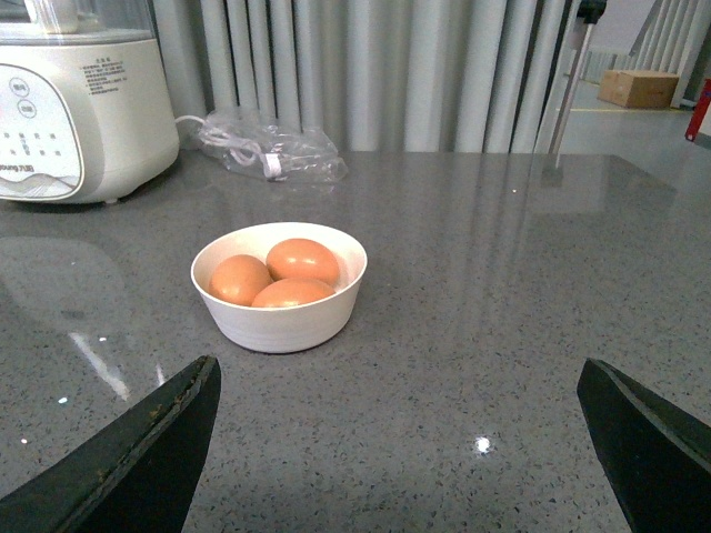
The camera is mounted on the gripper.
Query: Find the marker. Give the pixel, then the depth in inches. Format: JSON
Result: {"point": null, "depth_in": null}
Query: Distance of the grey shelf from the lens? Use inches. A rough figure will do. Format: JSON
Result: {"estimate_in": null}
